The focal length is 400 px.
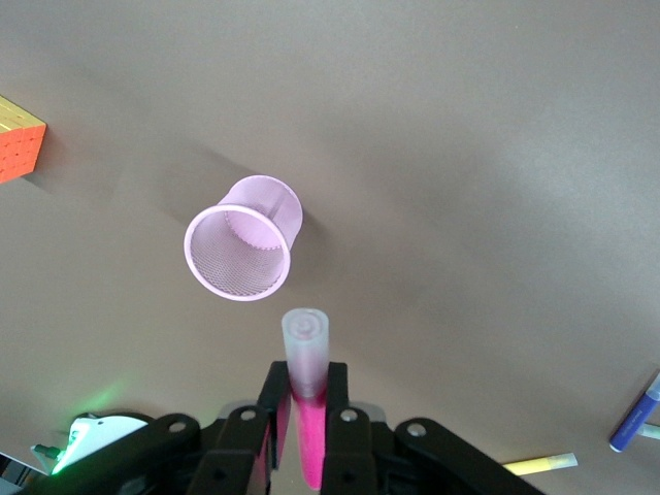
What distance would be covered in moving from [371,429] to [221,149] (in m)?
0.338

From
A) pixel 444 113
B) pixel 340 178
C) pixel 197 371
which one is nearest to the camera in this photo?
pixel 444 113

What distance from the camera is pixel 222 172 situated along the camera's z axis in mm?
404

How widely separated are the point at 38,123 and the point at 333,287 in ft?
1.121

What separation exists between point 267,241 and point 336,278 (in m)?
0.087

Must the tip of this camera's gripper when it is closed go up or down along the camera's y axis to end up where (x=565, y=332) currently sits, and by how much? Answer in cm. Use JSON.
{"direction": "down", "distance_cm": 3.1}

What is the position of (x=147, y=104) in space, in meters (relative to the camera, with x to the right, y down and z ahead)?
(-0.177, -0.141, 0.380)

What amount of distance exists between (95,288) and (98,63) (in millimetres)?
259

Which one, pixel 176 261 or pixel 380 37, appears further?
pixel 176 261

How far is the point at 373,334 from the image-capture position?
18.88 inches

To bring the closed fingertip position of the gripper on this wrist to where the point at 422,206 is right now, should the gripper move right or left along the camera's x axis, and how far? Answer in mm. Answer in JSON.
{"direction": "right", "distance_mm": 100}

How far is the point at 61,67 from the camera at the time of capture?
37.1 centimetres

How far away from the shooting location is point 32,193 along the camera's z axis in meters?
0.433

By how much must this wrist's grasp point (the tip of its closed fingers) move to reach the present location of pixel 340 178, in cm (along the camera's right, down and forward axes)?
(1.8, -13.4, 23.3)

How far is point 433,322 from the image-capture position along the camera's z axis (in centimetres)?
46.4

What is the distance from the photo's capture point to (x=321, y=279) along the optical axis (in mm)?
451

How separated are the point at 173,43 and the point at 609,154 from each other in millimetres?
408

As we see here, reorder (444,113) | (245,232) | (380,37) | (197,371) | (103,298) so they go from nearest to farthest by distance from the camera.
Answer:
(380,37) < (444,113) < (245,232) < (103,298) < (197,371)

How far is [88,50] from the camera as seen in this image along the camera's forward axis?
0.362 m

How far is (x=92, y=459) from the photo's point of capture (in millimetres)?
98

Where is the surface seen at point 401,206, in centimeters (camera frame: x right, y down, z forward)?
(7.0, -4.5, 40.4)

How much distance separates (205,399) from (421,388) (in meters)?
0.295

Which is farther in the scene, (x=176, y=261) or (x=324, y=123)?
(x=176, y=261)

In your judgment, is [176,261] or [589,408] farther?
[589,408]

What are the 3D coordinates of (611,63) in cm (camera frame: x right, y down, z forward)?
(23.3, -15.8, 33.1)

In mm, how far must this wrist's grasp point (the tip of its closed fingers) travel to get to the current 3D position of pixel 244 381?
399

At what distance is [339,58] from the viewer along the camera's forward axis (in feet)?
1.140
